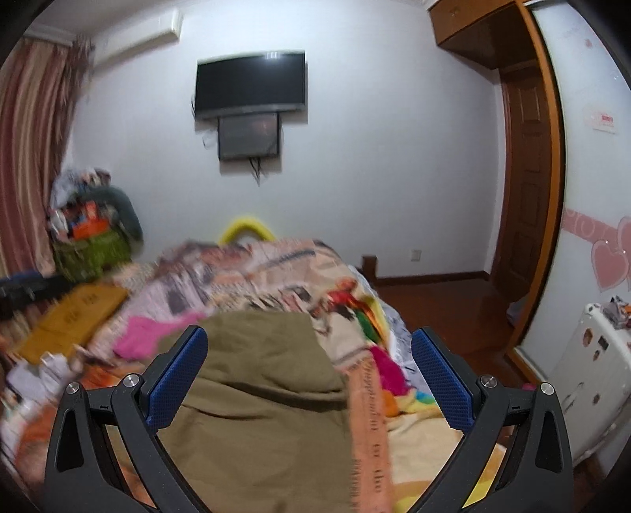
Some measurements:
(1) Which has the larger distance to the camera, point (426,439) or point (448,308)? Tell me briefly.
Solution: As for point (426,439) and point (448,308), the farther away is point (448,308).
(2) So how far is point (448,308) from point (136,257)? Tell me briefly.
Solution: As the crow flies, point (448,308) to point (136,257) is 8.1 feet.
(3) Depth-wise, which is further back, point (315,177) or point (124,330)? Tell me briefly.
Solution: Comparing point (315,177) with point (124,330), the object at greater depth is point (315,177).
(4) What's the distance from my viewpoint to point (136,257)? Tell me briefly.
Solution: Point (136,257) has a depth from the camera of 5.4 feet.
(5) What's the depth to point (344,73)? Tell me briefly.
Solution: Looking through the camera, point (344,73) is about 4.3 feet away.
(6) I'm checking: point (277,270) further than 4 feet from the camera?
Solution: no
